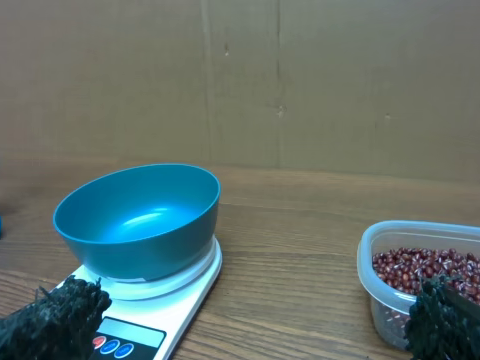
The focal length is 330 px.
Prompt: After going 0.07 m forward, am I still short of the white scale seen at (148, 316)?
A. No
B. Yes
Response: B

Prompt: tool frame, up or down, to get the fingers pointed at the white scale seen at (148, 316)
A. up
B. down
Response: B

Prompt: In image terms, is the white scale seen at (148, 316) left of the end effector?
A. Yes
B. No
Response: A

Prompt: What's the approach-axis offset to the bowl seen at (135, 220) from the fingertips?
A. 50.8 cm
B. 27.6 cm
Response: B

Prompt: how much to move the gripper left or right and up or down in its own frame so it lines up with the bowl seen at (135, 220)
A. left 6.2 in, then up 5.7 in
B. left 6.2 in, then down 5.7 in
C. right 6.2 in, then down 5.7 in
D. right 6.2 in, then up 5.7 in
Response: B

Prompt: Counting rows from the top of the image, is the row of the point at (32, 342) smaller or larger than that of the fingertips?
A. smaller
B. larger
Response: B

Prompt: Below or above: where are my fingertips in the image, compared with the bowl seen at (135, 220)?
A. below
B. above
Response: A

